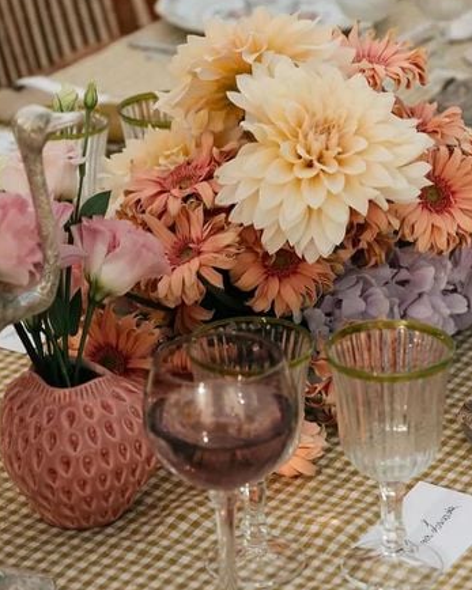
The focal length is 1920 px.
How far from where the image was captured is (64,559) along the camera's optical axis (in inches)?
47.3

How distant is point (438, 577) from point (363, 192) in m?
0.25

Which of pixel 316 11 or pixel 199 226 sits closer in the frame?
pixel 199 226

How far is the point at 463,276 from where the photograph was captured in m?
1.39

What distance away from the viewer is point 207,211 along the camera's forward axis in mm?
1289

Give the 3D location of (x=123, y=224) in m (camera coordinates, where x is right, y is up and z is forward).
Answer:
(-0.07, 0.04, 1.21)

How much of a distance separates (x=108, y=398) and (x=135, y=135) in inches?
14.2

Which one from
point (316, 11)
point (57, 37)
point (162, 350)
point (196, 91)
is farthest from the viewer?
point (57, 37)

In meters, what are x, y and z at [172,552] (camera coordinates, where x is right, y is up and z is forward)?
(-0.04, -0.16, 1.20)

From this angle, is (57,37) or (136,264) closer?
(136,264)

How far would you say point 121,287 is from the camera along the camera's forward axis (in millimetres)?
1197

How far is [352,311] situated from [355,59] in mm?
189

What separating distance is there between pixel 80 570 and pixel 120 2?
144 centimetres

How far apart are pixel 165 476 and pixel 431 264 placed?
243 mm

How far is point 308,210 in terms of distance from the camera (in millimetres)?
1239

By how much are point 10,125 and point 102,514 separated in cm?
75

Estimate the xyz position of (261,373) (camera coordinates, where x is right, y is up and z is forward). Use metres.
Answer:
(0.01, -0.04, 1.09)

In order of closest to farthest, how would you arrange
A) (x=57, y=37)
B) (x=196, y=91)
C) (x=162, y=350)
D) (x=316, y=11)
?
(x=162, y=350), (x=196, y=91), (x=316, y=11), (x=57, y=37)

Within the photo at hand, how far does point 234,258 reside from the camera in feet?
4.19

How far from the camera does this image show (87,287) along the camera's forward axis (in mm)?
1197

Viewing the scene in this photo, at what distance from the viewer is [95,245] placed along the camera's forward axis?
3.92ft

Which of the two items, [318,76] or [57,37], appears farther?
[57,37]

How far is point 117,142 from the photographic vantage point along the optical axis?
1.80m
